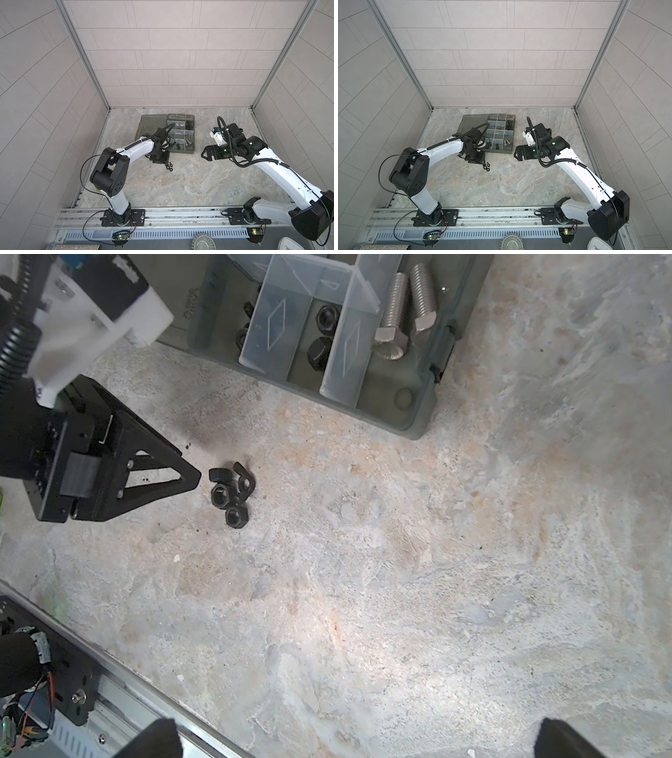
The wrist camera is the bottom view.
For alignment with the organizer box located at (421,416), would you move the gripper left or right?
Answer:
right
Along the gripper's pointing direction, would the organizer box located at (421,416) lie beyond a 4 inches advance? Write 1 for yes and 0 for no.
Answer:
1
